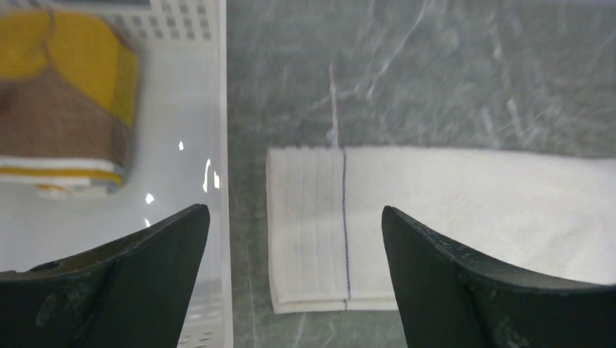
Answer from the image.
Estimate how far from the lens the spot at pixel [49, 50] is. roughly 234 millimeters
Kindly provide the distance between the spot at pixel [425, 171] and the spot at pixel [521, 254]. roughly 131 millimeters
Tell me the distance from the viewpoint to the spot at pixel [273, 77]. roughly 332 millimeters
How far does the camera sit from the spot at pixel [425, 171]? roughly 331 millimeters
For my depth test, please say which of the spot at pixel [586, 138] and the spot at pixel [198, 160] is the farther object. the spot at pixel [586, 138]
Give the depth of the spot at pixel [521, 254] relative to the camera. roughly 323 millimeters
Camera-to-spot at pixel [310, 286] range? roughly 283 millimeters
